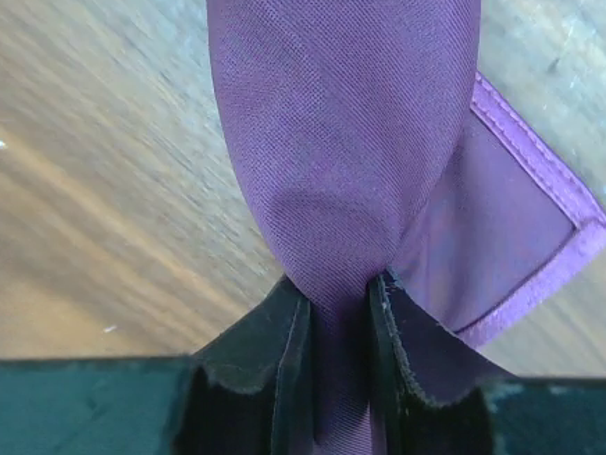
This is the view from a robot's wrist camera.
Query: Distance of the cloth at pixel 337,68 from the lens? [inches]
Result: It's about 4.2 in away.
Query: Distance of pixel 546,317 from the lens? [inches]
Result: It's about 6.1 in away.
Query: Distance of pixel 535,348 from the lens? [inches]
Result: It's about 6.3 in away.
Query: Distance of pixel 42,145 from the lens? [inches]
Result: It's about 6.0 in away.
